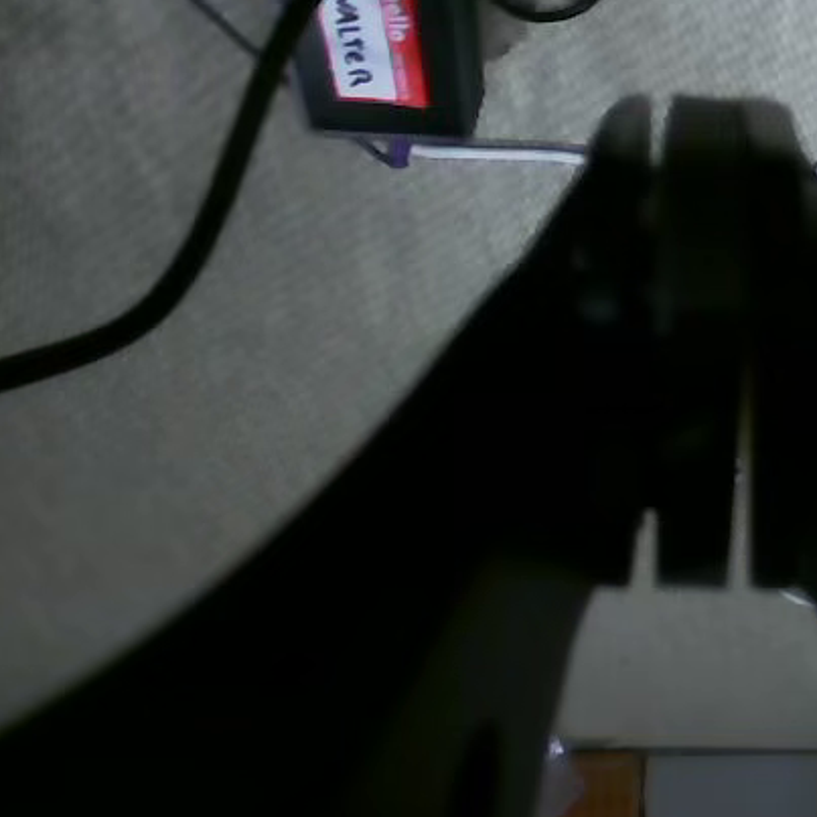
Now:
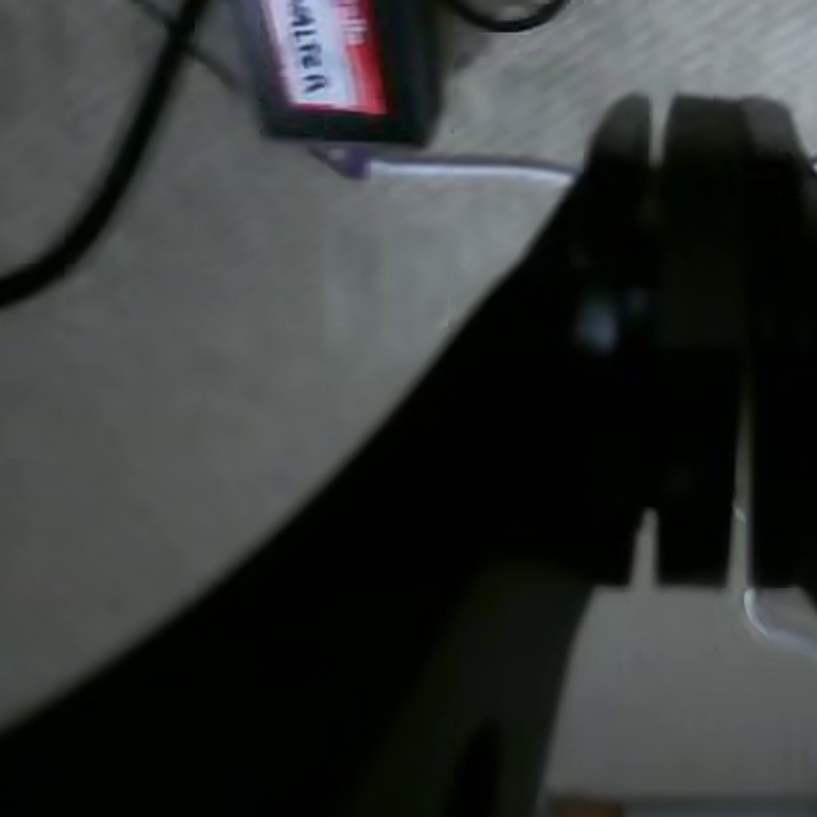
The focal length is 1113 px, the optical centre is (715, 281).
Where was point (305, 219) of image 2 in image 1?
[344, 201]
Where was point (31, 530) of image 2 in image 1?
[75, 492]
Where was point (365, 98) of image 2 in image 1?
[408, 91]
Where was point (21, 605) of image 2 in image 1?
[65, 563]
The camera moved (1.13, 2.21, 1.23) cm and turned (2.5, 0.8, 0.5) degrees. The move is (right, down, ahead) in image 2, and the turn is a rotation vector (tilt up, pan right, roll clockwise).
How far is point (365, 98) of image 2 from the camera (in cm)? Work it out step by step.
Match in image 1: (408, 91)
Lens distortion: small
With the camera's turn undone = (408, 91) rotated by (-2.5, -0.8, -0.5) degrees = (392, 143)
Shift in y = 143 - 98 = 45 px
Pixels from centre = 143 - 281 = -138 px
Depth = (focal length * move down - pixels from centre * move ahead) / shift = (1113 * 2.21 - (-138) * 1.23) / 45 = (2459.73 - (-169.74)) / 45 = 2629.47 / 45 = 58.4 cm
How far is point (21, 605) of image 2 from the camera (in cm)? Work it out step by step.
Match in image 1: (65, 563)
Lens distortion: small
With the camera's turn undone = (65, 563) rotated by (-2.5, -0.8, -0.5) degrees = (39, 624)
Shift in y = 624 - 605 = 19 px
Pixels from centre = 624 - 281 = 343 px
Depth = (focal length * move down - pixels from centre * move ahead) / shift = (1113 * 2.21 - 343 * 1.23) / 19 = (2459.73 - 421.89) / 19 = 2037.84 / 19 = 107.3 cm
